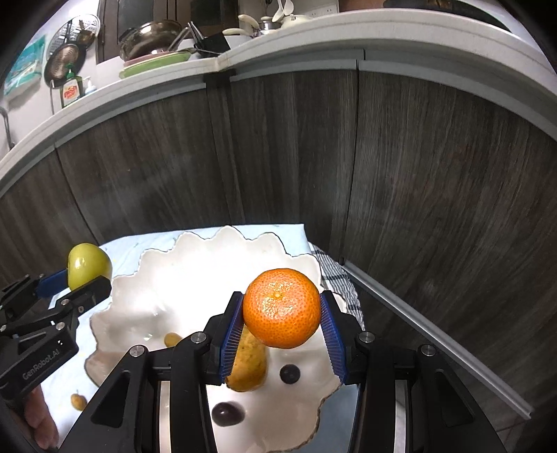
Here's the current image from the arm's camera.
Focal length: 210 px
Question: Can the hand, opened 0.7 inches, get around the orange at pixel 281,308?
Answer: no

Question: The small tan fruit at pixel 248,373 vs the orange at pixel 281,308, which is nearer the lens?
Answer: the orange

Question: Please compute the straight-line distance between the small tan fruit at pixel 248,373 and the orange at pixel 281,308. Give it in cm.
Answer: about 11.1 centimeters

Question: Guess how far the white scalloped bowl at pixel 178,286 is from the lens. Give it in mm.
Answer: about 270 millimeters

